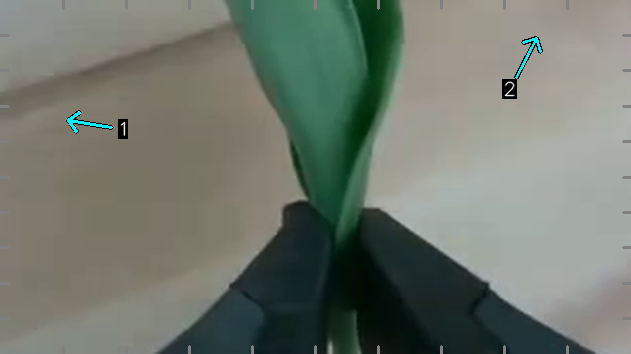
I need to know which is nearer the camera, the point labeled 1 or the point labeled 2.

the point labeled 1

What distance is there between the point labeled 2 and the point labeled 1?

approx. 11.9 cm

